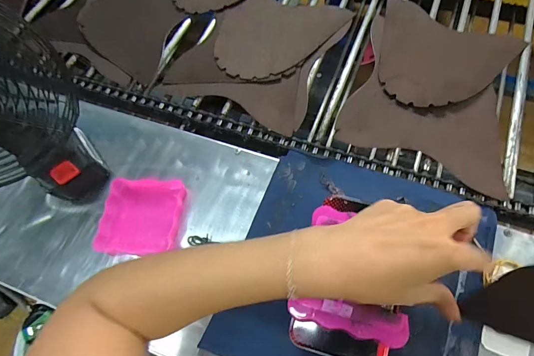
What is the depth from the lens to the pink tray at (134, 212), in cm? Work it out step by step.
Edge pixels: (99, 218), (185, 218)
Real size across the view: about 12.2 cm
Size in the image = 185 - 99 = 86 px
Focal length: about 330 px
Distance = focal length * real size / size in the image = 330 * 12.2 / 86 = 46.8 cm
